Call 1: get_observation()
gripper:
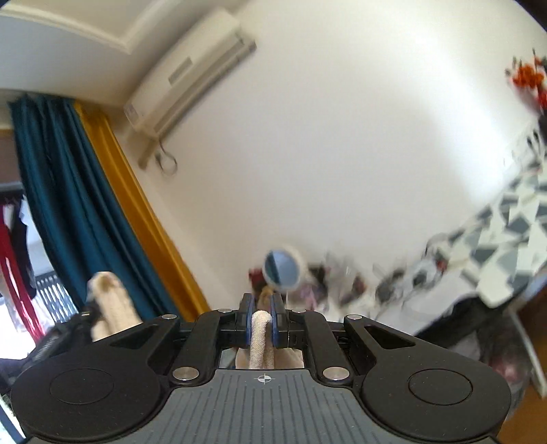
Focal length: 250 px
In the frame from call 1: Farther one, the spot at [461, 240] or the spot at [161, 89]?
the spot at [161, 89]
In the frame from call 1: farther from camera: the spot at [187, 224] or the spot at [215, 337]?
the spot at [187, 224]
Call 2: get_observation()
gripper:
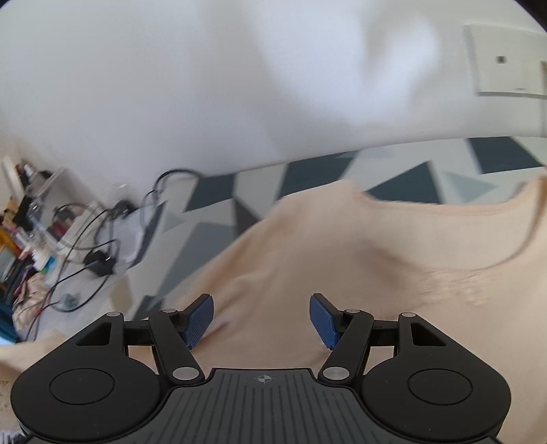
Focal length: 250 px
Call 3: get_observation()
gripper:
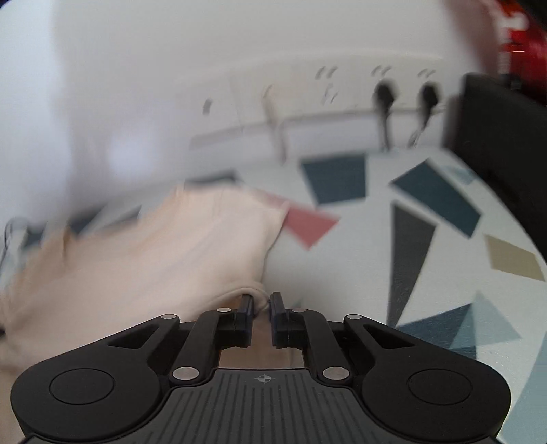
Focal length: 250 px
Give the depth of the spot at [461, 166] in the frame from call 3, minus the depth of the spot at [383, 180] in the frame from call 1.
-30.3in
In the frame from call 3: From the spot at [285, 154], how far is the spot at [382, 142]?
~6.3in
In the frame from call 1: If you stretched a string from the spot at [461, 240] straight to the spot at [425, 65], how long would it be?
~35.5in
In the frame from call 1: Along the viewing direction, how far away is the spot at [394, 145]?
~40.6in
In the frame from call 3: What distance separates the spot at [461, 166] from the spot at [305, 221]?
~11.7in
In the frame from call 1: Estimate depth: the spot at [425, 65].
~34.4in
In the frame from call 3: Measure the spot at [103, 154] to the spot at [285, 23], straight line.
~13.7in
